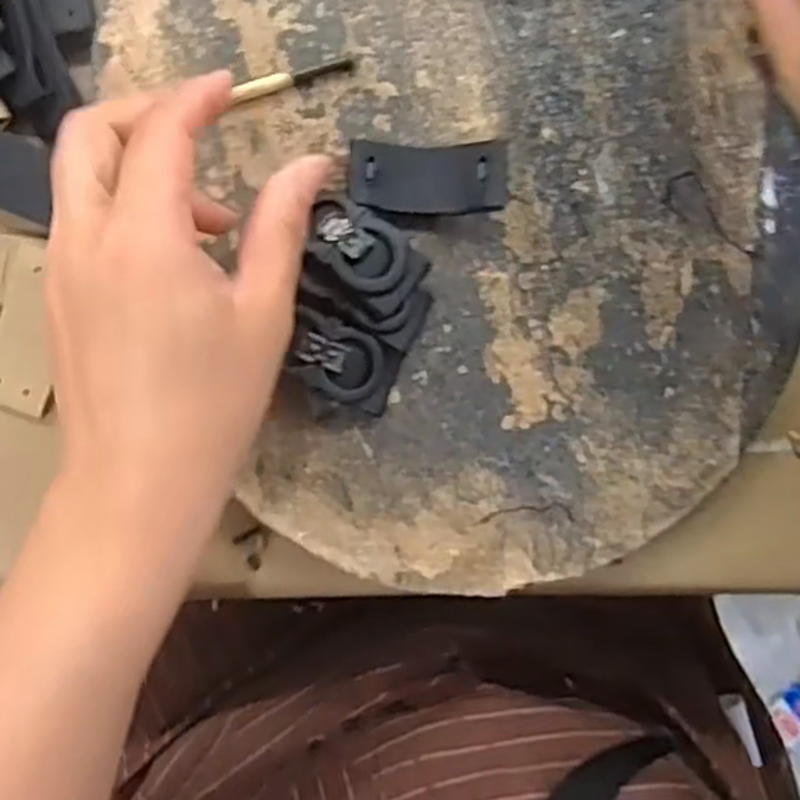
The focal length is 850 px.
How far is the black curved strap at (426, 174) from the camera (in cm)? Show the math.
Opposite edges: (346, 179), (507, 180)
Actual span ≈ 6.0 cm
Span in pixels = sqrt((507 - 346)^2 + (180 - 179)^2) = 161 px
Depth = focal length * actual span / span in pixels = 850 * 6.0 / 161 = 31.7 cm
